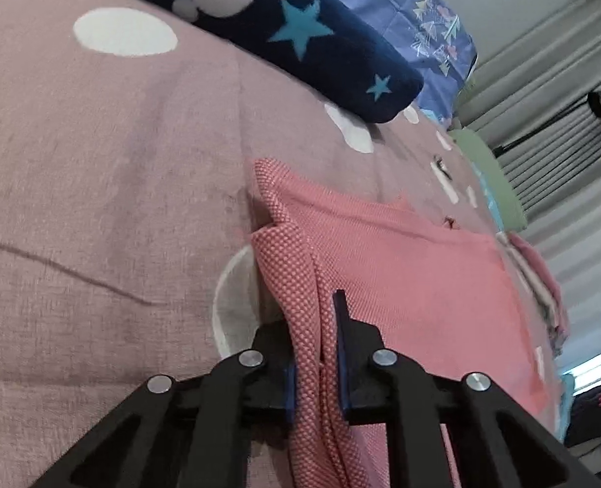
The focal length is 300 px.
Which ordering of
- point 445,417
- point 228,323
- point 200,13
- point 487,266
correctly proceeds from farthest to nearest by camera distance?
point 487,266 > point 200,13 > point 228,323 > point 445,417

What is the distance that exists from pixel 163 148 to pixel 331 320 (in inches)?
3.55

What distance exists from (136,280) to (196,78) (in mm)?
118

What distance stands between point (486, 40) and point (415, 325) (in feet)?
5.669

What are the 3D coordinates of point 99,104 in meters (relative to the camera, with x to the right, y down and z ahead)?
(-0.082, -0.054, 0.093)

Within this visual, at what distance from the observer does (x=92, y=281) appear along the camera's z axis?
6.9 centimetres

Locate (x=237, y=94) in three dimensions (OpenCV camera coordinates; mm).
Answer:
(-38, -86, 159)

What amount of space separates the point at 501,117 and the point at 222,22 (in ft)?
5.000

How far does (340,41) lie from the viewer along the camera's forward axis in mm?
218

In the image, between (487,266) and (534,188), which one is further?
(534,188)

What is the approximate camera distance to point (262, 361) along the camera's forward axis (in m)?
0.079

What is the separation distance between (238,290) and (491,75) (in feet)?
5.896

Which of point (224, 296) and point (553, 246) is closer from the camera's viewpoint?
point (224, 296)

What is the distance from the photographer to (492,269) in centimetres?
30.7

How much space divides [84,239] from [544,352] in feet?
2.068

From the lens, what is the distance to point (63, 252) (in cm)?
6.6

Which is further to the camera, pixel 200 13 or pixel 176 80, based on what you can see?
pixel 200 13

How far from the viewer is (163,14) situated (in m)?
0.158

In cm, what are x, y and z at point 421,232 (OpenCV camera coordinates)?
(8.9, -0.7, 21.3)

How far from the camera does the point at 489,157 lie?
111.4 cm

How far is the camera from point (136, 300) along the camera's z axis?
7.7cm

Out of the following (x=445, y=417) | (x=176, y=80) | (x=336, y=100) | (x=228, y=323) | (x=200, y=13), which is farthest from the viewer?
(x=336, y=100)

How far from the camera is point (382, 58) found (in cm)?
23.6
